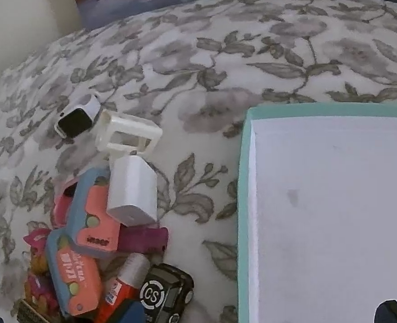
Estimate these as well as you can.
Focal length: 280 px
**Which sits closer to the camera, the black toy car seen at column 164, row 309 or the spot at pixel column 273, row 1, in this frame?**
black toy car seen at column 164, row 309

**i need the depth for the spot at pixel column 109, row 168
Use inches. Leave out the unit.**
10.2

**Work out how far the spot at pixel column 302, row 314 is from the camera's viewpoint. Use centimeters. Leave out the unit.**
14.7

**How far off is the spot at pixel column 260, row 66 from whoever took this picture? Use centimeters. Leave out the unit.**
27.5

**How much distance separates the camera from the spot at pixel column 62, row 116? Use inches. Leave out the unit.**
11.3

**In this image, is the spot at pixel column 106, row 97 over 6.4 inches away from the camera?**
Yes.

